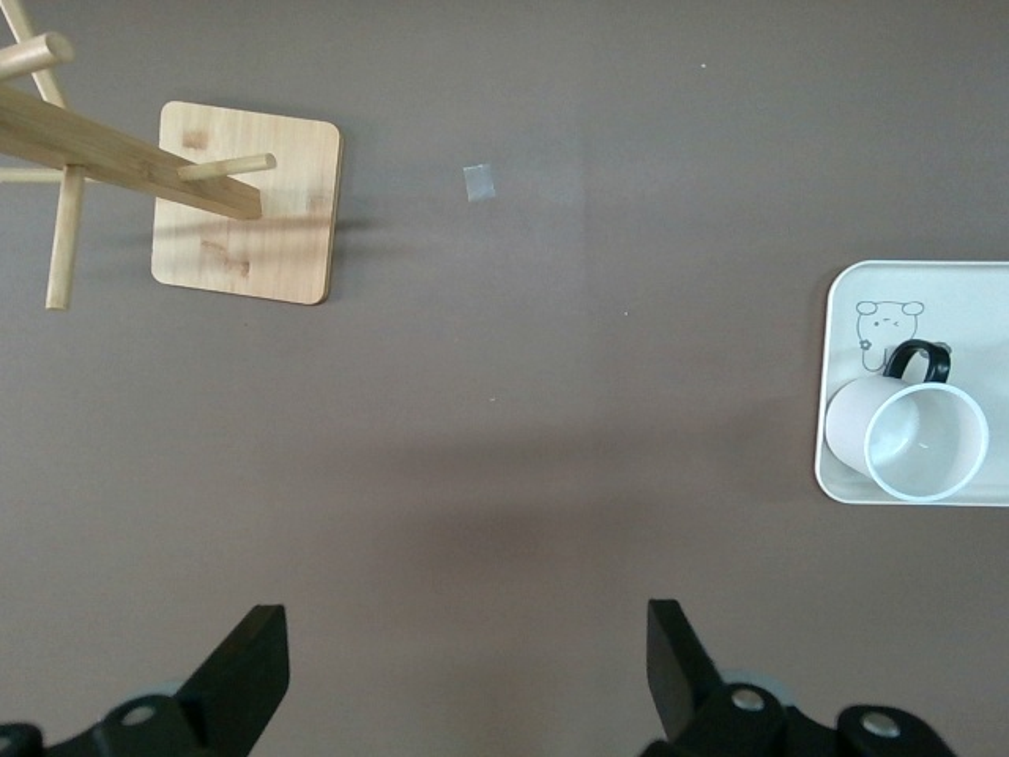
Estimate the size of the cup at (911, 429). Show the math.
Real size ≈ 10.8 cm
Edge pixels: (872, 377), (956, 489)
Apparent size = √((956 - 872)² + (489 - 377)²) = 140 px
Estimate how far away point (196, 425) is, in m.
0.58
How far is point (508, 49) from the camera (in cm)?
52.8
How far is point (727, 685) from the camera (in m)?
0.11
